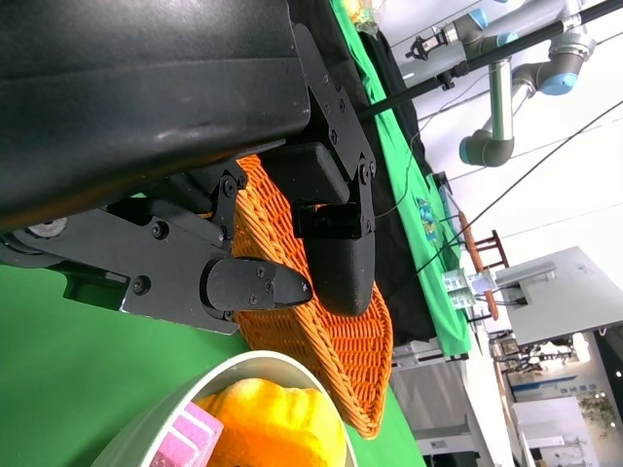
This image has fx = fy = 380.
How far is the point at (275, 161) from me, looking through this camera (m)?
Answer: 0.115
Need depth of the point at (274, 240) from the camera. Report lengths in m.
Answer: 0.291
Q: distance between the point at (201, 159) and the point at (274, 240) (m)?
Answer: 0.226
